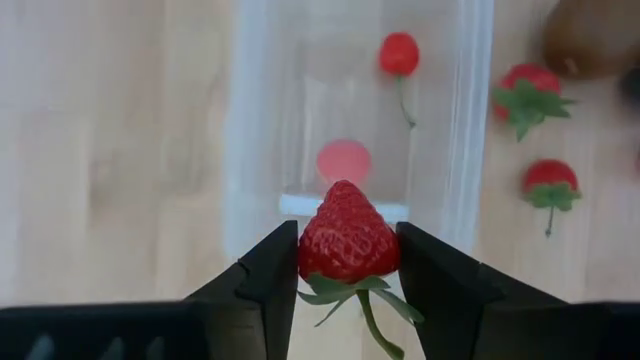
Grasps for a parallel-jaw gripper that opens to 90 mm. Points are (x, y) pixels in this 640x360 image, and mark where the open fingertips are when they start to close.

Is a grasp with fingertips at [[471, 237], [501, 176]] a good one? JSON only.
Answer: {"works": false, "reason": "misses"}

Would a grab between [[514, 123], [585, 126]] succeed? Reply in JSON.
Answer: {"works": false, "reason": "misses"}

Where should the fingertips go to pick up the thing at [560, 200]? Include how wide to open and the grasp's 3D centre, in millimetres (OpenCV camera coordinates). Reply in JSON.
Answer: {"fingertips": [[510, 181], [581, 184]], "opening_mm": 43, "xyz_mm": [138, 0, 199]}

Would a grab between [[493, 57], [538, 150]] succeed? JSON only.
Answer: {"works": true}

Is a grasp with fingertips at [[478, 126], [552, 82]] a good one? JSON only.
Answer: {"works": true}

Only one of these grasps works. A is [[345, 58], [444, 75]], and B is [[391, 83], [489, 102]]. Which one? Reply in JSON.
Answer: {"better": "A", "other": "finger_hits_object"}

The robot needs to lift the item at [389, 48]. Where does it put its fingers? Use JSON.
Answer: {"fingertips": [[363, 43], [428, 79]]}

